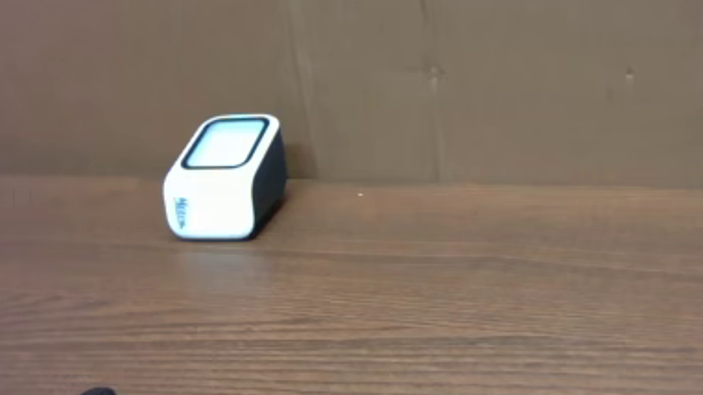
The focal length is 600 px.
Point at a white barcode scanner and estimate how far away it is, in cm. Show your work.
Position in the image: (224, 179)
Opposite edges: (166, 177), (285, 177)
Size in pixels = 285 - 166 = 119 px
Physical size ≈ 11.1 cm
Distance = focal length · physical size / size in pixels = 600 · 11.1 / 119 = 56.0 cm
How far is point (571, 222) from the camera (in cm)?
55.1
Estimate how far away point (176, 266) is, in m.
0.531
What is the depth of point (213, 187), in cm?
54.7
